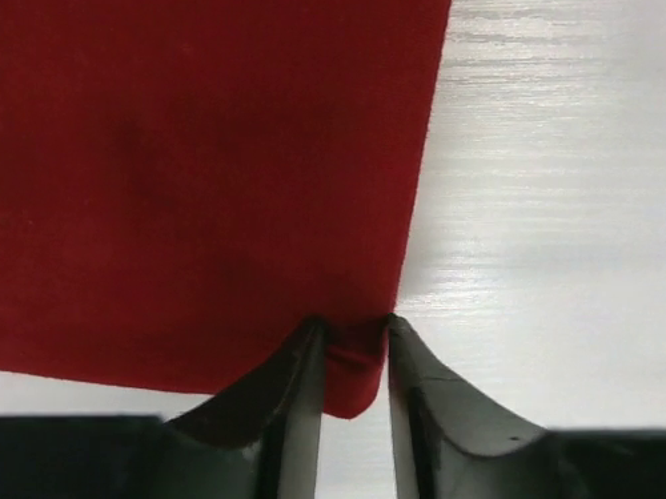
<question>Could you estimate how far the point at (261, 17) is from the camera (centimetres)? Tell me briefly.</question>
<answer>The point at (261, 17) appears at a camera distance of 11.9 centimetres.</answer>
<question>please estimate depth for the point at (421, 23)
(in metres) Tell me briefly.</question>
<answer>The point at (421, 23) sits 0.120 metres from the camera.</answer>
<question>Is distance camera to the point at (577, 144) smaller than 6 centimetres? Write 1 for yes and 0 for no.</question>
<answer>0</answer>
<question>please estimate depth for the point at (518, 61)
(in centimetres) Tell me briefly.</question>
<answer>The distance from the camera to the point at (518, 61) is 12.7 centimetres.</answer>
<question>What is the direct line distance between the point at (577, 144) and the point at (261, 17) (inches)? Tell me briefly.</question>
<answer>The point at (577, 144) and the point at (261, 17) are 3.4 inches apart.</answer>
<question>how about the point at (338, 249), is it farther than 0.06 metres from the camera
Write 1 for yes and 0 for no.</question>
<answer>1</answer>
